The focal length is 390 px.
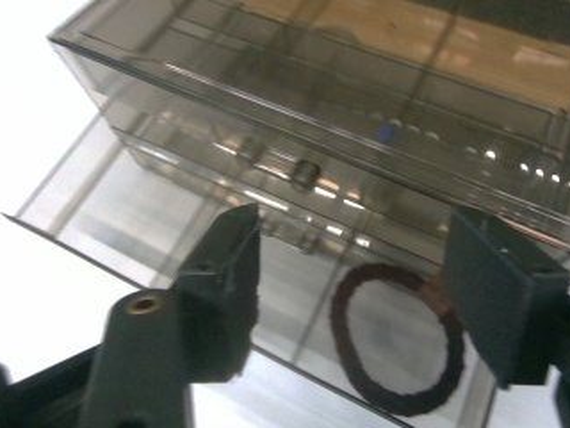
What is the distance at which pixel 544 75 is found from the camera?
18.1 centimetres

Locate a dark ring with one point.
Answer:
(339, 332)

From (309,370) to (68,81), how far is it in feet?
0.925

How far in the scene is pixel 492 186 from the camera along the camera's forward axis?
0.129 metres

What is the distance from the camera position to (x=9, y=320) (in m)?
0.231

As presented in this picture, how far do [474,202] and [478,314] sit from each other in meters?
0.057

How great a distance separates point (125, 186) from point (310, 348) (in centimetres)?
16.0

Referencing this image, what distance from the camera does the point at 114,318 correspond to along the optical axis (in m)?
0.065

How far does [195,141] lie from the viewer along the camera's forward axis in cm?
19.4

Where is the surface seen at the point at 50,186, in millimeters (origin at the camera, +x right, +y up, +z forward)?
(-156, 19, 271)

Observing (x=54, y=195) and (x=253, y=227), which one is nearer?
(x=253, y=227)

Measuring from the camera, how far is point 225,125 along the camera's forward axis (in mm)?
166

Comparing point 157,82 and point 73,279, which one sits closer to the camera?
point 157,82

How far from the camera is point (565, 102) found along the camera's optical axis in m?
0.175

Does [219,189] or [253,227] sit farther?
[219,189]

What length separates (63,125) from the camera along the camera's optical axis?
294mm

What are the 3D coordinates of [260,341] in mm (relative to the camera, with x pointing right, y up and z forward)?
(-13, -69, 211)

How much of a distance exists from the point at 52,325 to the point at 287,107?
18.4cm
